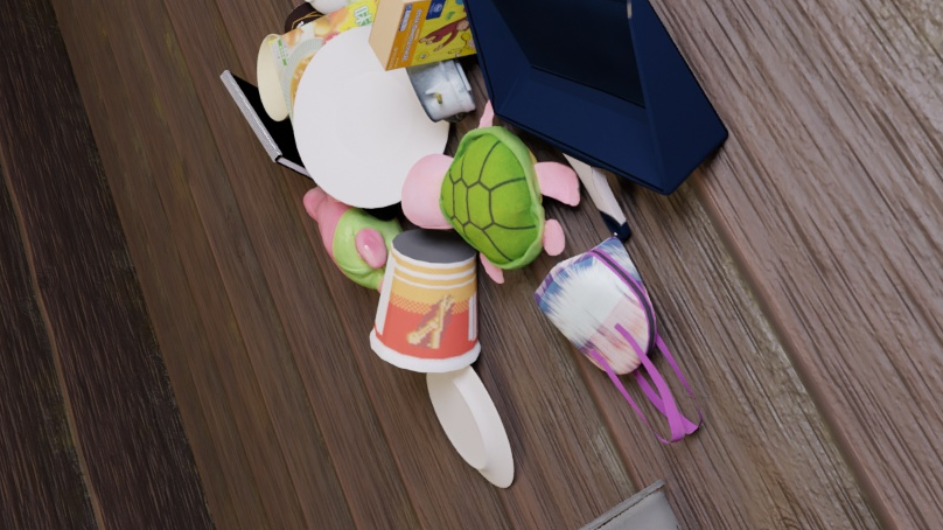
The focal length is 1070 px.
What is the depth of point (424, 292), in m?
1.14
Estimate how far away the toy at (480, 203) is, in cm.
105.3
